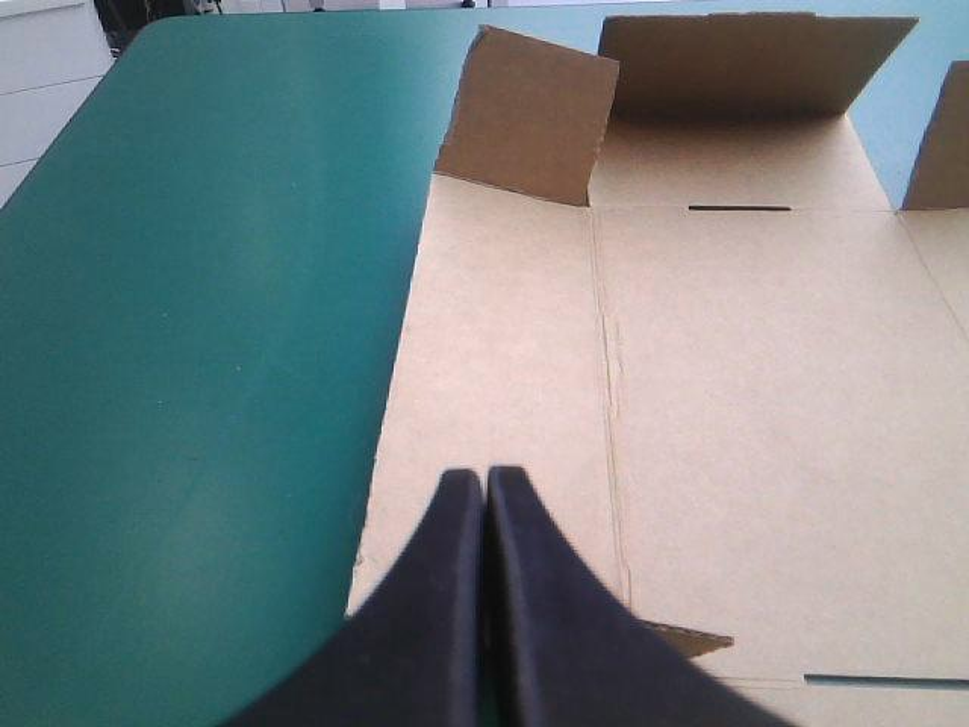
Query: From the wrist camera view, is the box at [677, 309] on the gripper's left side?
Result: No
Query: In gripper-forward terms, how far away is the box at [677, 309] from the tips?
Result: 26 cm or so.
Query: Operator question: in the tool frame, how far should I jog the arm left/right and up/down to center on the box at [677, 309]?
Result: Move the gripper 10 cm right and 6 cm down.
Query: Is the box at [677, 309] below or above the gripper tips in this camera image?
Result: The box at [677, 309] appears above the gripper tips in the camera image.
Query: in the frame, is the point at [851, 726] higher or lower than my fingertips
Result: The point at [851, 726] is lower in the frame.
